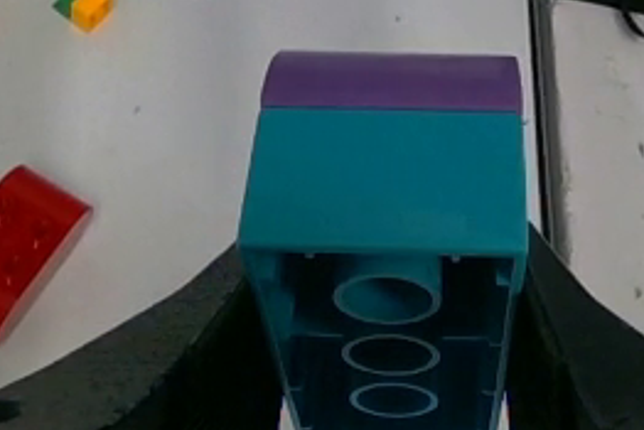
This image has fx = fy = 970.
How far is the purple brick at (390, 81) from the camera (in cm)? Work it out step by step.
Actual size ~ 3.1 cm
Endpoints: (266, 79), (519, 84)
Size in the image = sqrt((519 - 266)**2 + (84 - 79)**2) = 253 px
Distance from the camera = focal length * actual size / size in the image = 970 * 3.1 / 253 = 11.9 cm
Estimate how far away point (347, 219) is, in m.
0.104
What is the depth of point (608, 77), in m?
0.520
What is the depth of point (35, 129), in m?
0.401
